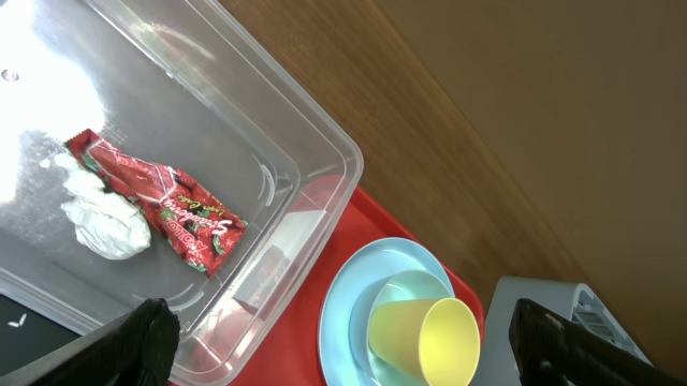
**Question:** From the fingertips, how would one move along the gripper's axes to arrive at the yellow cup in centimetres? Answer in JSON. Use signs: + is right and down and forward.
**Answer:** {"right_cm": 6.9, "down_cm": 16.5, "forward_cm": 14.6}

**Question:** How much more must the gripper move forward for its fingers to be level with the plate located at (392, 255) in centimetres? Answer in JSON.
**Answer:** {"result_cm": 24.5}

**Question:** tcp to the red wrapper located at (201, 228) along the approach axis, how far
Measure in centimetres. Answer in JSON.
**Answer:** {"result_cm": 16.3}

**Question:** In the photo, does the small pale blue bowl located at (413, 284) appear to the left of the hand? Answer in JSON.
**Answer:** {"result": false}

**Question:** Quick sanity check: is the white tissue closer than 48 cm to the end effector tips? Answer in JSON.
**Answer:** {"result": true}

